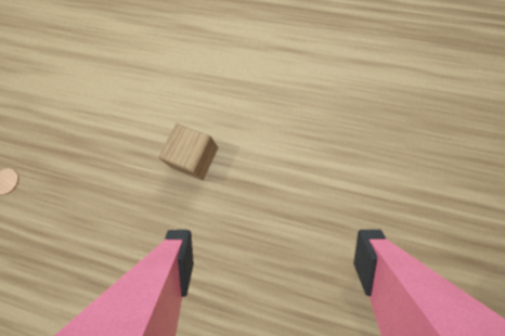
forward distance from the fingertips along the tool axis to the cube at (189,151)	12cm
nearer to end effector the coin at (5,181) vs the spot at (34,24)	the coin at (5,181)
the cube at (189,151) left-right offset from the jaws	left 5cm
the spot at (269,273) depth along approach from the fingertips	8cm
wrist cam up-down from the gripper axis to the spot at (269,273)	down 8cm
